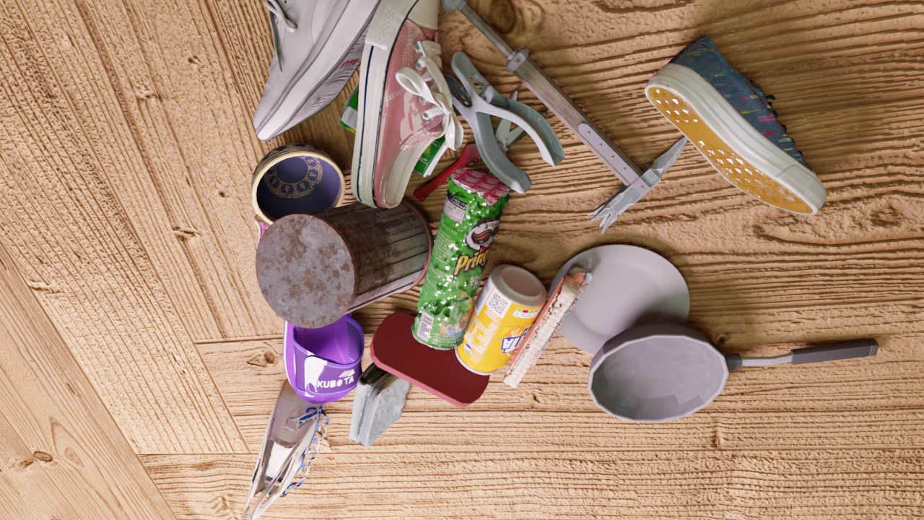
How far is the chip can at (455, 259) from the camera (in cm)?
80.7
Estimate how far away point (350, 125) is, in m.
0.73
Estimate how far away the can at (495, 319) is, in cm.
87.3
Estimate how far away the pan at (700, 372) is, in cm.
85.8
